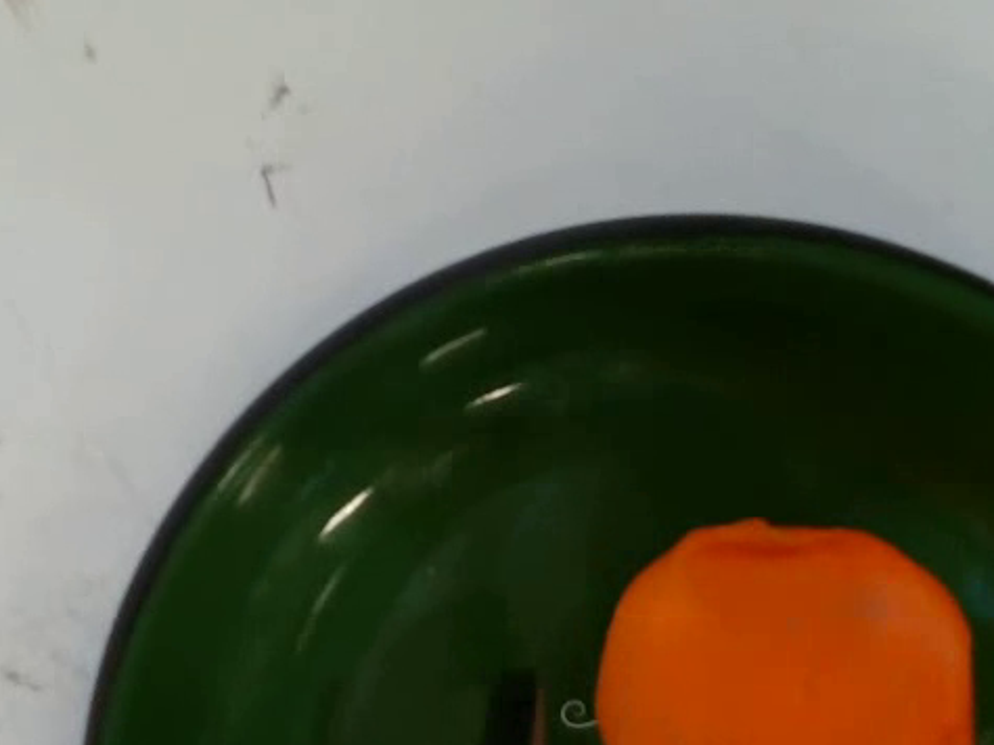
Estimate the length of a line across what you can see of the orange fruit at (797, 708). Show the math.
Real span ≈ 6.1 cm
Edges: (595, 708), (974, 708)
Span in pixels = 974 − 595 = 379 px
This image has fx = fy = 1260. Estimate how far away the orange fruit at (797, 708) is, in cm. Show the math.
Depth = focal length × real span ÷ span in pixels = 1260 × 6.1 ÷ 379 = 20.3 cm
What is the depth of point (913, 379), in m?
0.237
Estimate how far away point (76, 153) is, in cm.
28.2
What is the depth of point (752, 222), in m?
0.229
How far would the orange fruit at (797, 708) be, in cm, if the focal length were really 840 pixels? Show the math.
Depth = focal length × real span ÷ span in pixels = 840 × 6.1 ÷ 379 = 13.5 cm
